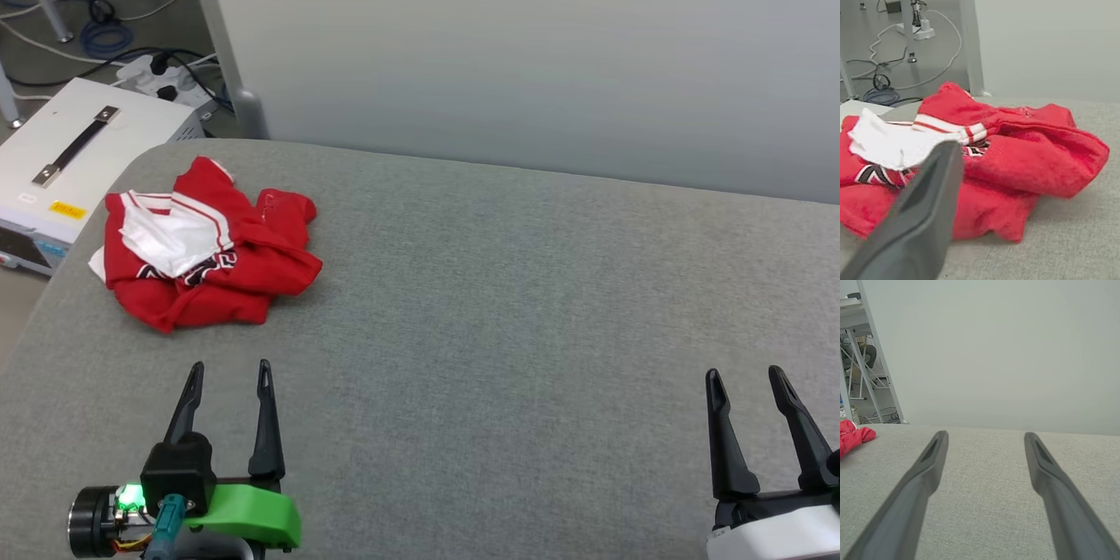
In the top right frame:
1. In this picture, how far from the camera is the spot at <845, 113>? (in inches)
39.5 inches.
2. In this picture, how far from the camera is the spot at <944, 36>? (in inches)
81.7 inches.
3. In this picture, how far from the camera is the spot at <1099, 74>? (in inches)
28.5 inches.
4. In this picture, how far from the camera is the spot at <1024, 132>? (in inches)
12.4 inches.
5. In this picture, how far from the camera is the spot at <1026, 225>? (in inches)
12.4 inches.
